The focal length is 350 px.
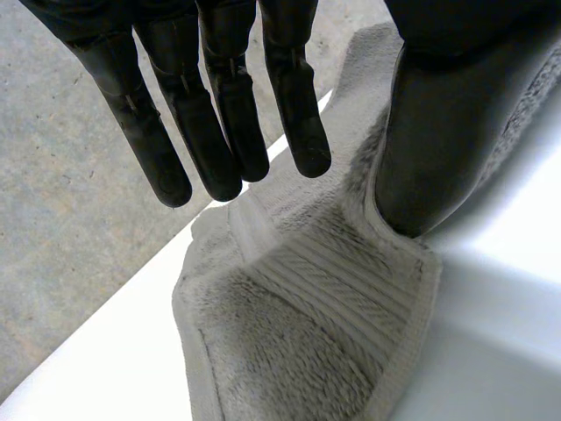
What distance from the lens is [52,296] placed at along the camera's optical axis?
19.35 inches

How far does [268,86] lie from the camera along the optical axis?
61.0 centimetres

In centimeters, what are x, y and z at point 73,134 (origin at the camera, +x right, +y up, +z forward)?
(-29.9, 11.3, 49.1)

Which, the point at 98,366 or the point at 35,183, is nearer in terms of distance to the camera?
the point at 98,366

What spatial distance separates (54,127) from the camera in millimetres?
481

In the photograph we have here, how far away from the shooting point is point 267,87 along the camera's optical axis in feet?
2.001

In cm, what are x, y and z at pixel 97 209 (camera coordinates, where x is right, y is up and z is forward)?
(-27.3, 0.6, 50.9)

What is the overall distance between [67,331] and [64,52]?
0.402 metres

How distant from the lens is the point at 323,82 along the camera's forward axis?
658 mm

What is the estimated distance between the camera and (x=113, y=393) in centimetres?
30.5

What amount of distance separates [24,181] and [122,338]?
0.270 m

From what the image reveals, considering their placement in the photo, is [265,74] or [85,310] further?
[265,74]

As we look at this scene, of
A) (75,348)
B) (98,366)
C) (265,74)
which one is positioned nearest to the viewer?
(98,366)

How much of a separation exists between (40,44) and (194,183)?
280mm

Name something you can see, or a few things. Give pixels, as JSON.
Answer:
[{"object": "towel", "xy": [307, 333]}]

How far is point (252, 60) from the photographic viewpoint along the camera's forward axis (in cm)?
59.7

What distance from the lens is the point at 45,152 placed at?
1.568 ft

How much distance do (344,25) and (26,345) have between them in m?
0.760
